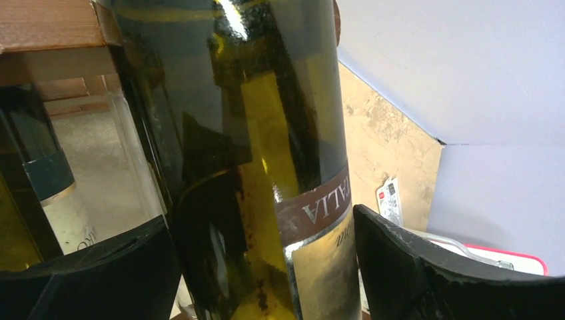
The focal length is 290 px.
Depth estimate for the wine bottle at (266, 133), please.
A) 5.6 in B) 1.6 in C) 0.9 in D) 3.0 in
D) 3.0 in
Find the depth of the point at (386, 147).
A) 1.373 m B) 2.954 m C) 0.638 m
C) 0.638 m
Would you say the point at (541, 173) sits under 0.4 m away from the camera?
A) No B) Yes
A) No
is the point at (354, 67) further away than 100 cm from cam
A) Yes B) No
B) No
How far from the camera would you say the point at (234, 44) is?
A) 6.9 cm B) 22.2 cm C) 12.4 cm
A) 6.9 cm
